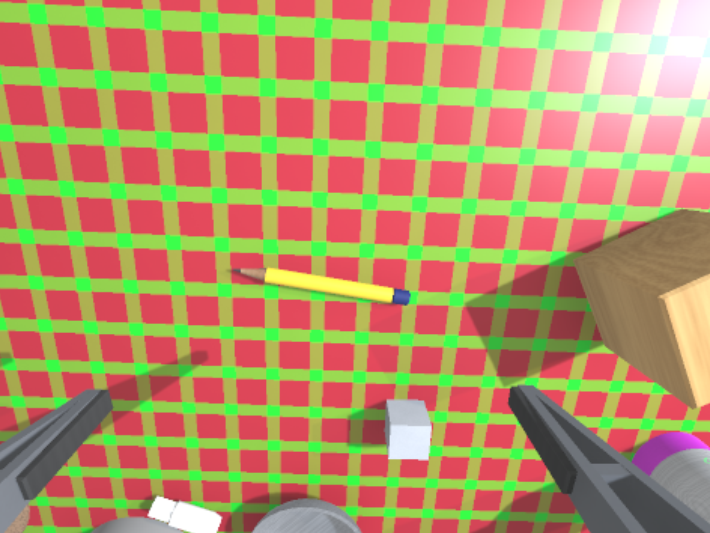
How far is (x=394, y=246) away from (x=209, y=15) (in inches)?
5.87

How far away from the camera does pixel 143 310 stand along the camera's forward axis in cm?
21.9

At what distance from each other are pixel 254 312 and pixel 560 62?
213 mm

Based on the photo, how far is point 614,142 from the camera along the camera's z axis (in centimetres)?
19.8

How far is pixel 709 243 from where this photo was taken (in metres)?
0.170

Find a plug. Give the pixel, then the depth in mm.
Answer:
(185, 517), 249 mm

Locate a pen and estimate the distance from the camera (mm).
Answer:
(328, 285), 208 mm

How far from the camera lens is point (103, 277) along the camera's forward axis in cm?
21.3

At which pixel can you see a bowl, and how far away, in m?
(306, 532), 0.265 m

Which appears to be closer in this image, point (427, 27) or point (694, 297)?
point (694, 297)

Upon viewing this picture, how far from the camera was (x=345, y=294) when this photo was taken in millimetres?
210

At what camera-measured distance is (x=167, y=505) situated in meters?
0.252

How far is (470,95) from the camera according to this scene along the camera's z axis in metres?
0.190

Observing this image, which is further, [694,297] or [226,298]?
[226,298]

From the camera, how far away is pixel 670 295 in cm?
15.5

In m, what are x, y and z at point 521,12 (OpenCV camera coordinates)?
(0.081, -0.124, 0.180)

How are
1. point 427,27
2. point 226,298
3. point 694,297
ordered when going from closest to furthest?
point 694,297 < point 427,27 < point 226,298

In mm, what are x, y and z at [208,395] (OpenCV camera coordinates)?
(-96, 84, 236)

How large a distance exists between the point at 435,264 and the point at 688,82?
0.514 ft

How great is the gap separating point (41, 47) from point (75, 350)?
0.169 m

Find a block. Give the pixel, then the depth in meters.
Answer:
(406, 429), 0.217 meters
